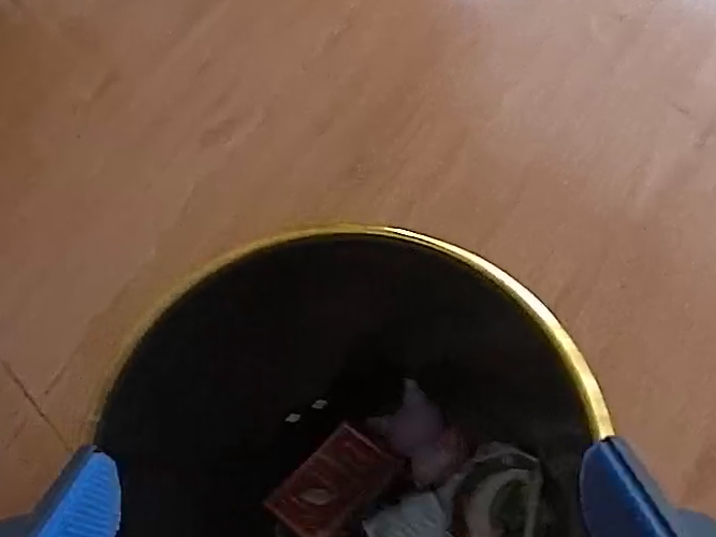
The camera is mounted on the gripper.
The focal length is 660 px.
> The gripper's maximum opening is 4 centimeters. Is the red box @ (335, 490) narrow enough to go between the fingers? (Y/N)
N
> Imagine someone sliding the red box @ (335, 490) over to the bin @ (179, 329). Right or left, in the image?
left
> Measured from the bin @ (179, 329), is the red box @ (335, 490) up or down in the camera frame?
down
